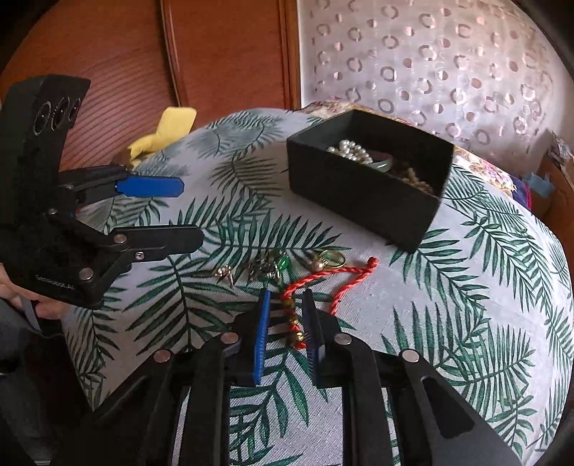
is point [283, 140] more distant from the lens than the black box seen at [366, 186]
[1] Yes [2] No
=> [1]
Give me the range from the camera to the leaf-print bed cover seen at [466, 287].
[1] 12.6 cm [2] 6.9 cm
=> [1]
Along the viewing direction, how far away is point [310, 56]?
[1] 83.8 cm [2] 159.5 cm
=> [2]
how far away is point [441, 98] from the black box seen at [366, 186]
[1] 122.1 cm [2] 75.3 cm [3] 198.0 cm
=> [3]
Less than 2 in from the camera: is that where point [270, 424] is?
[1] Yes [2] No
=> [2]
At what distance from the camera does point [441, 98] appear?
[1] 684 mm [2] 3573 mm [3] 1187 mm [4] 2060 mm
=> [3]
